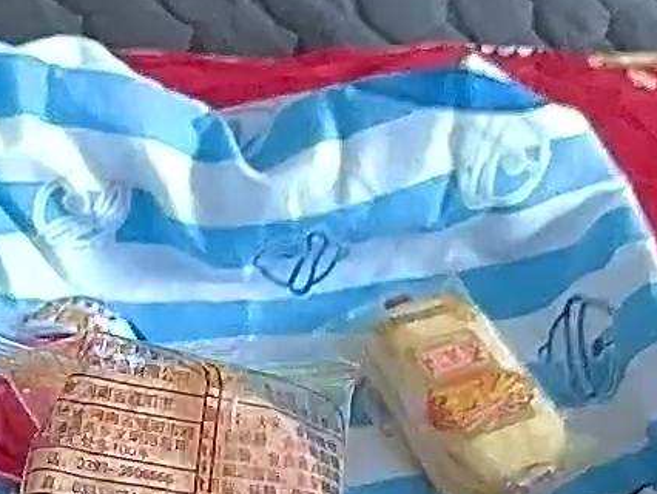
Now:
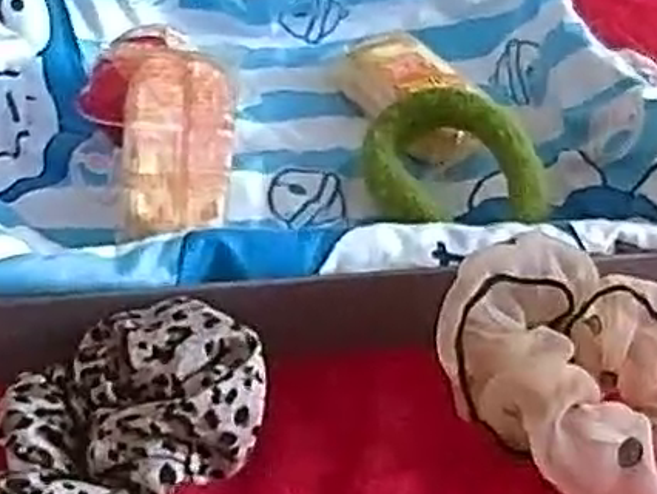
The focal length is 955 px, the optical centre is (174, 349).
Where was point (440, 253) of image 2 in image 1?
out of view
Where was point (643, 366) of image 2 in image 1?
out of view
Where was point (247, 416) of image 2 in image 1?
out of view
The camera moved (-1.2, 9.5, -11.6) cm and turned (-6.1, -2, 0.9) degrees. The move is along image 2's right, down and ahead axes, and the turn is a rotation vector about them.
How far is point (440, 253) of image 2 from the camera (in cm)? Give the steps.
Same point in image 1: out of view, so can't triangulate
Estimated depth ≈ 30.2 cm
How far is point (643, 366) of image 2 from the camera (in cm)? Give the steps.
Same point in image 1: out of view, so can't triangulate
Estimated depth ≈ 27.3 cm
